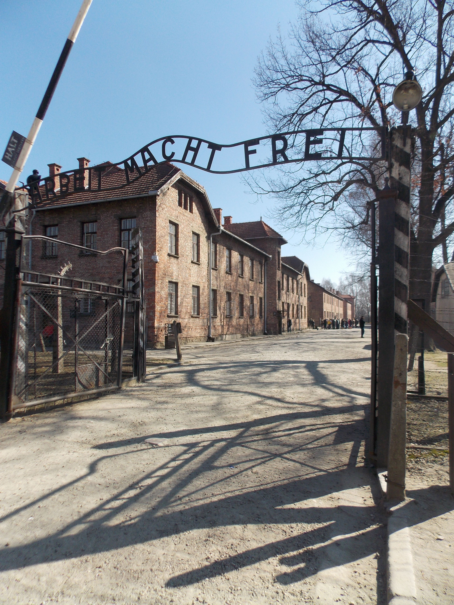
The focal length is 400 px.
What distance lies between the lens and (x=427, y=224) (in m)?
9.98

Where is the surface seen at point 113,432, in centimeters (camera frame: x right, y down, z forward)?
(-151, 173, 526)

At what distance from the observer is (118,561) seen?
102 inches

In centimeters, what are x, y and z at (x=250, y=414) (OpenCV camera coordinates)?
(36, 177, 624)

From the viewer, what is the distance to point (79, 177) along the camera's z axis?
836 cm

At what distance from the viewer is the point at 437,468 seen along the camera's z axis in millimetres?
3914

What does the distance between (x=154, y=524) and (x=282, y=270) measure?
1655 inches

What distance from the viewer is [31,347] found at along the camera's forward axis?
1401 cm

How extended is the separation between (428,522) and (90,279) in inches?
733

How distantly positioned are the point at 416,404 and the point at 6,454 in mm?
6049

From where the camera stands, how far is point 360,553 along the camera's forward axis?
106 inches

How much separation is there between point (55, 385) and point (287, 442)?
17.8 ft

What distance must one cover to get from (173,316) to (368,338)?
19.1 meters

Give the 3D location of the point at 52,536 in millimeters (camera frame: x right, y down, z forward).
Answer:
(-1266, 1704, 2871)

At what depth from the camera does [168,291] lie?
65.6ft

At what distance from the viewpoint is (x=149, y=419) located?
589cm

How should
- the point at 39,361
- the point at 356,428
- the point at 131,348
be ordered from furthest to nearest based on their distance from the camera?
the point at 131,348, the point at 39,361, the point at 356,428

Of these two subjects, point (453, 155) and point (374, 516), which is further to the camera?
point (453, 155)

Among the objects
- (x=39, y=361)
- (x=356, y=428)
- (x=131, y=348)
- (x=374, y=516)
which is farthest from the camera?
(x=131, y=348)

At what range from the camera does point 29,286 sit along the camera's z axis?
579 centimetres

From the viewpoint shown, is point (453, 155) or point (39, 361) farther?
point (39, 361)

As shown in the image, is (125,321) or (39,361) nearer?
(39,361)

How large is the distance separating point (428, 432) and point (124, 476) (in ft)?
12.4
